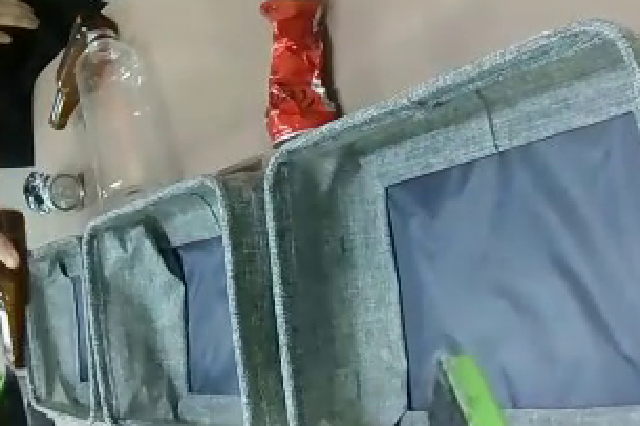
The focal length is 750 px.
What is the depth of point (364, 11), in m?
0.572
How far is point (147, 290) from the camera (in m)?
0.817
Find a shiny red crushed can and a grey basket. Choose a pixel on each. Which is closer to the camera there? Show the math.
Shiny red crushed can: pixel (303, 103), depth ≈ 58.9 cm
Grey basket: pixel (592, 87), depth ≈ 38.3 cm
Depths: 38.3 < 58.9
Closer: grey basket
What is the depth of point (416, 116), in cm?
45.5
